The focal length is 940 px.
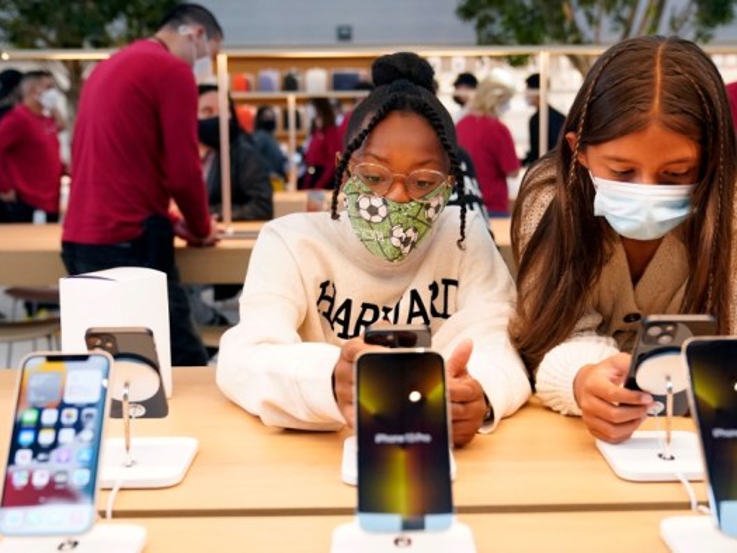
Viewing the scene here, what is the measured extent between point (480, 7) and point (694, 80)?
809 cm

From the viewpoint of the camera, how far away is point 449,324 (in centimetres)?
144

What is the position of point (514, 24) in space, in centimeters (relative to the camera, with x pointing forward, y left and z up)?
(835, -130, 224)

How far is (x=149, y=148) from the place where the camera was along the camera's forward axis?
3.01 metres

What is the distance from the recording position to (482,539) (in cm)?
93

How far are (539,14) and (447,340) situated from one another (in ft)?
24.6

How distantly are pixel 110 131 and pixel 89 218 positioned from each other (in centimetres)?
29

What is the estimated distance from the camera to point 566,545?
36.1 inches

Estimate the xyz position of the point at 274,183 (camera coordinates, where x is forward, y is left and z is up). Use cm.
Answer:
(648, 65, 64)

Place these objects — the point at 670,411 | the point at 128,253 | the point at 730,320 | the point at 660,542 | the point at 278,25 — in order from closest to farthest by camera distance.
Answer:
1. the point at 660,542
2. the point at 670,411
3. the point at 730,320
4. the point at 128,253
5. the point at 278,25

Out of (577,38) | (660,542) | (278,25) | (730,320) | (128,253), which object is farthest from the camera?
(278,25)

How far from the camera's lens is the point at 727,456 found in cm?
87

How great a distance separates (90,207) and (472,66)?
19.7 ft

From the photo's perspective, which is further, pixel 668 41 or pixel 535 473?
pixel 668 41

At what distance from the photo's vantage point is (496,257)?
153 cm

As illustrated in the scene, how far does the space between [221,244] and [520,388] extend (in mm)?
2141

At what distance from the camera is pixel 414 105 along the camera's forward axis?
144 cm

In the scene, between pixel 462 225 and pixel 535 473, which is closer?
pixel 535 473

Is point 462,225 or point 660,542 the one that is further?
point 462,225

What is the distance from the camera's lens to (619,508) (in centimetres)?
101

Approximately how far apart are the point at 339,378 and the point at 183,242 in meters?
2.42

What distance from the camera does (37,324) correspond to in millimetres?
3528

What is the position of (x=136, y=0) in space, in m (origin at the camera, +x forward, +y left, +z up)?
(8.69, 2.14, 2.54)
